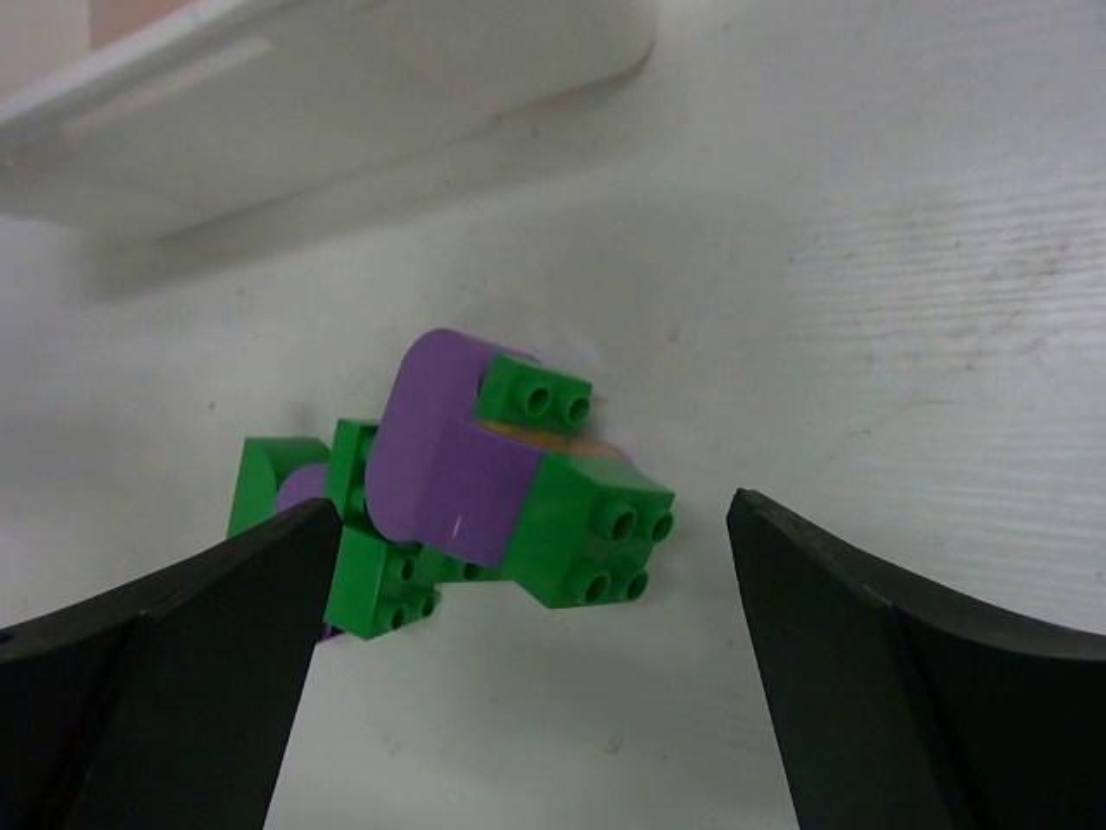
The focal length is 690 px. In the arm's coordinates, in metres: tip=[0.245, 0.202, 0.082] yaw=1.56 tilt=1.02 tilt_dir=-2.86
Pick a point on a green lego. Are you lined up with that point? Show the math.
Green lego: pixel (597, 528)
Where the gripper would land if it went straight down: (553, 506)
Gap right in the picture ≈ 0.010 m
Gap up in the picture ≈ -0.005 m
Picture right, in the arm's axes = (cos(yaw), sin(yaw)) = (cos(1.56), sin(1.56)) = (0.011, 1.000)
Picture up, in the arm's axes = (-sin(yaw), cos(yaw)) = (-1.000, 0.011)
Move = gap right * picture right + gap up * picture up = 0.010 * (0.011, 1.000) + (-0.005) * (-1.000, 0.011) = (0.005, 0.010) m
New position = tip + move = (0.245, 0.202) + (0.005, 0.010) = (0.250, 0.212) m
Distance to move = sqrt(0.005^2 + 0.010^2) = 0.011 m
Lined up (within 0.02 m)? 0.011 < 0.02, so yes
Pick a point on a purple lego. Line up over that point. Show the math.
Purple lego: pixel (451, 457)
Where the gripper would land if it went straight down: (553, 506)
Gap right in the picture ≈ -0.024 m
Gap up in the picture ≈ 0.012 m
Picture right, in the arm's axes = (cos(yaw), sin(yaw)) = (cos(1.56), sin(1.56)) = (0.011, 1.000)
Picture up, in the arm's axes = (-sin(yaw), cos(yaw)) = (-1.000, 0.011)
Move = gap right * picture right + gap up * picture up = -0.024 * (0.011, 1.000) + 0.012 * (-1.000, 0.011) = (-0.012, -0.024) m
New position = tip + move = (0.245, 0.202) + (-0.012, -0.024) = (0.233, 0.178) m
Distance to move = sqrt((-0.012)^2 + (-0.024)^2) = 0.027 m
Lined up already (within 0.02 m)? 0.027 >= 0.02, so no
